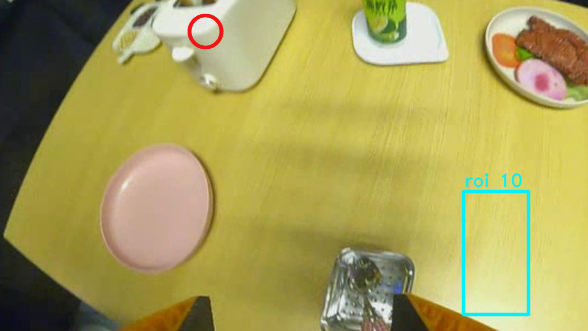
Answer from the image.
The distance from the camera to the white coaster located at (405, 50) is 19.4 inches.
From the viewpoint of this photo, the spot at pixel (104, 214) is 20.0 inches away.
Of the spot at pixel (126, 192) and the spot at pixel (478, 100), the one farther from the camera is the spot at pixel (126, 192).
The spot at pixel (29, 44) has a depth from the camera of 34.9 inches.
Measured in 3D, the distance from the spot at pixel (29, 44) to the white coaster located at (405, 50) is 44.6 inches.
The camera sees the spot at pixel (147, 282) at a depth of 18.5 inches.
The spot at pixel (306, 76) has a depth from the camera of 21.2 inches.
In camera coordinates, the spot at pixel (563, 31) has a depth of 15.6 inches.
